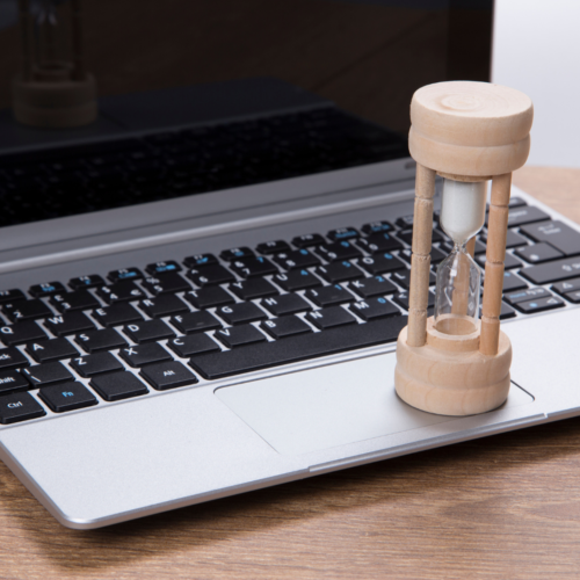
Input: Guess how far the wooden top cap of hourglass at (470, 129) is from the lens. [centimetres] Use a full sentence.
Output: The camera is separated from the wooden top cap of hourglass at (470, 129) by 43.7 cm.
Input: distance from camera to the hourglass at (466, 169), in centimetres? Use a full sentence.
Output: The range from the camera to the hourglass at (466, 169) is 44.2 cm.
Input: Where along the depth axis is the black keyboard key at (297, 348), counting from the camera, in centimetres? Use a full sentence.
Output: Relative to the camera, the black keyboard key at (297, 348) sits at a depth of 51.4 cm.
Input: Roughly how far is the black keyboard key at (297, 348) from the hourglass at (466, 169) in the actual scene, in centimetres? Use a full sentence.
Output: A string stretched from the black keyboard key at (297, 348) to the hourglass at (466, 169) would measure 10.5 cm.
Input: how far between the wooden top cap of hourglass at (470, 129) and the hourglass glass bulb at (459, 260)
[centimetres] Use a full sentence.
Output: The real-world distance between the wooden top cap of hourglass at (470, 129) and the hourglass glass bulb at (459, 260) is approximately 5.7 cm.
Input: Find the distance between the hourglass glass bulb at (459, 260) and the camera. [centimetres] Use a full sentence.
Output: In this image, the depth of the hourglass glass bulb at (459, 260) is roughly 47.9 cm.
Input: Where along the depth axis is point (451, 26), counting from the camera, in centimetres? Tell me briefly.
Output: The camera sees point (451, 26) at a depth of 63.6 cm.
